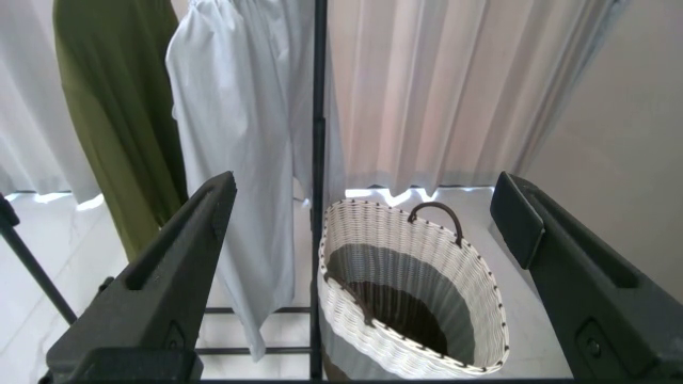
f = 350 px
lens-to-spot at pixel [506, 150] distance:
1707 millimetres
the spot at pixel [237, 121] observed depth:
544 millimetres
more remote of the spot at pixel [402, 234] and the spot at pixel [346, 110]:
the spot at pixel [346, 110]
measured depth of the spot at pixel [378, 216]:
963 millimetres
